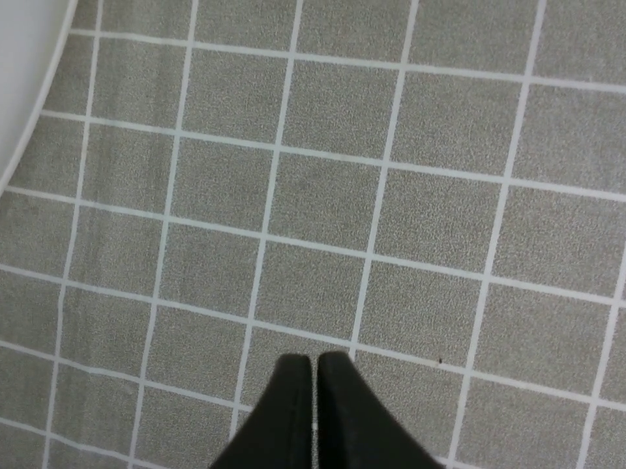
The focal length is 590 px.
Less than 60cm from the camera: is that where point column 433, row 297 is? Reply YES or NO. YES.
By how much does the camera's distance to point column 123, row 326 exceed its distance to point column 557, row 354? 4.2cm.
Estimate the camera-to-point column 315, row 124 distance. 26.0cm.
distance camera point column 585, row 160 23.7cm.
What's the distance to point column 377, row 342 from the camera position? 25.8cm.
